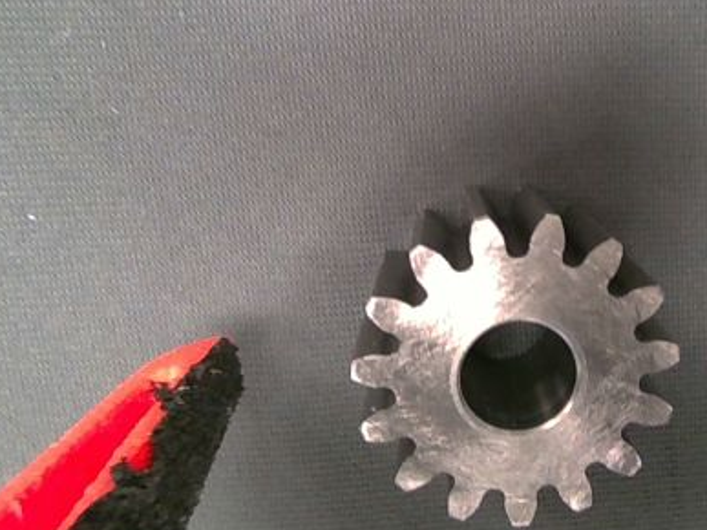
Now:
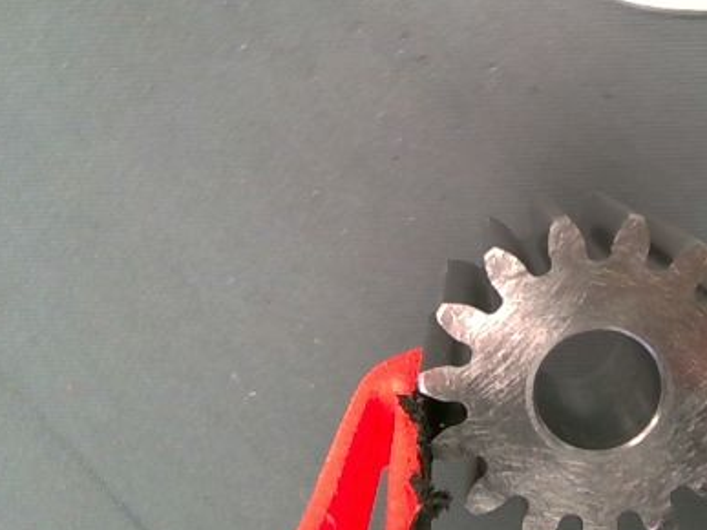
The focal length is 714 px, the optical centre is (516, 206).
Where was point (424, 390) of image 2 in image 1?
on the gripper
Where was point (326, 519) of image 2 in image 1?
on the gripper
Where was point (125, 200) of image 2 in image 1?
out of view
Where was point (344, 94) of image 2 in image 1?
out of view
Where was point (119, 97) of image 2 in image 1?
out of view
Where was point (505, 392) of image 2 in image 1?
moved
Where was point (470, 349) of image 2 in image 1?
on the gripper
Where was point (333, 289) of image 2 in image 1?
[53, 144]
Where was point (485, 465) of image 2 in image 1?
on the gripper
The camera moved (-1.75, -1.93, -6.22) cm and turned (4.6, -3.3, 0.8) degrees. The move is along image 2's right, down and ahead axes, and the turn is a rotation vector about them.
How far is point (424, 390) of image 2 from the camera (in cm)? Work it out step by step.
Match in image 1: it moves with the camera, so can't triangulate
Depth ≈ 8.2 cm
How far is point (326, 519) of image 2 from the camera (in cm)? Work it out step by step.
Match in image 1: it moves with the camera, so can't triangulate
Depth ≈ 6.9 cm
